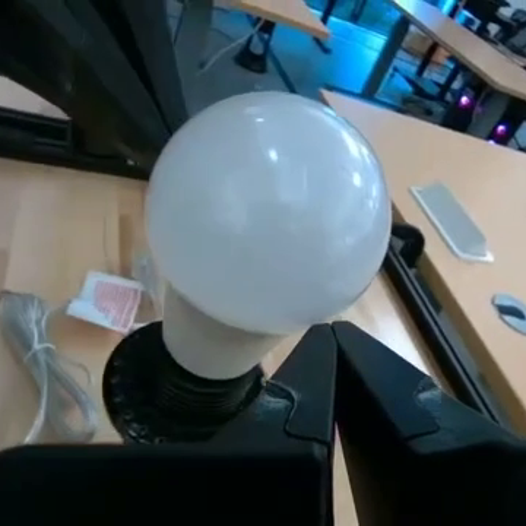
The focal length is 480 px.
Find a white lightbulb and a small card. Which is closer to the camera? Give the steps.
White lightbulb: pixel (269, 214), depth ≈ 9.6 cm
Small card: pixel (104, 306), depth ≈ 40.4 cm
Depths: 9.6 < 40.4
Closer: white lightbulb
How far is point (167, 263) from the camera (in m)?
0.104
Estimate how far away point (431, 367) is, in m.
0.529
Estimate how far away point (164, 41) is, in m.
0.130
